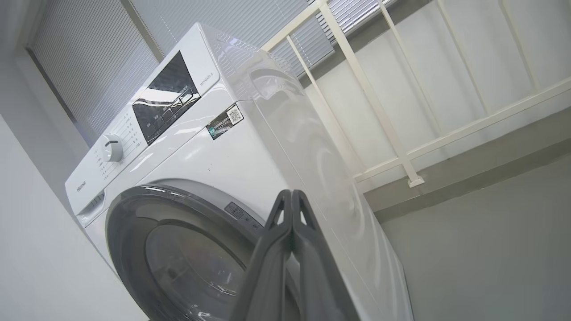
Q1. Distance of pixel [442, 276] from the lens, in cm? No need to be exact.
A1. 65 cm

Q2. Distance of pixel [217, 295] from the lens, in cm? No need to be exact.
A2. 54 cm

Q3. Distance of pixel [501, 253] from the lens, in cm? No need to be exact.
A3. 60 cm

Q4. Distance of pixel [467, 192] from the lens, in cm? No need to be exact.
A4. 89 cm

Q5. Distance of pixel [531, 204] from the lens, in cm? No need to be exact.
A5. 68 cm

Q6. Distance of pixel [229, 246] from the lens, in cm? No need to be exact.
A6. 34 cm

